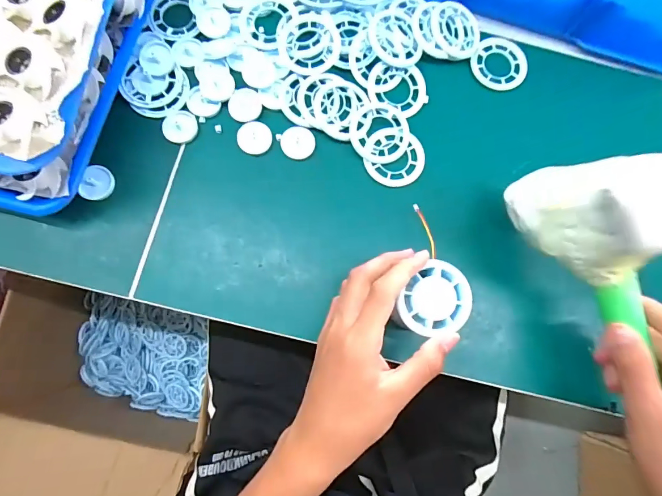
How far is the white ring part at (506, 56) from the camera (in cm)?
38.2
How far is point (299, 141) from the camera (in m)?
0.347
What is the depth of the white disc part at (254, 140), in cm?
34.6
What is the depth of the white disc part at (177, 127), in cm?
34.4
